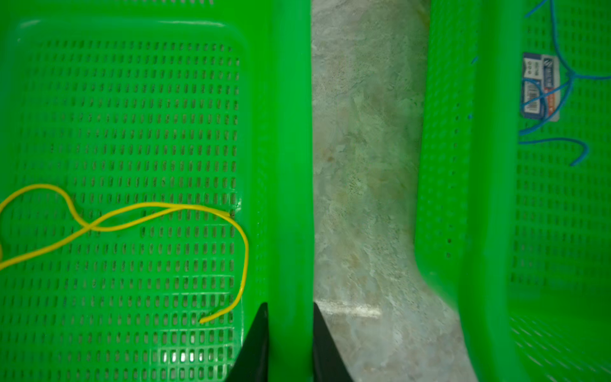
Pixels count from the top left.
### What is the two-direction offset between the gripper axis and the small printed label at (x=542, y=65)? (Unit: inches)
right: 8.6 and up: 3.8

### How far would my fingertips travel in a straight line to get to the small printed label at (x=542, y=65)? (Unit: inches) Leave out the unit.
11.1

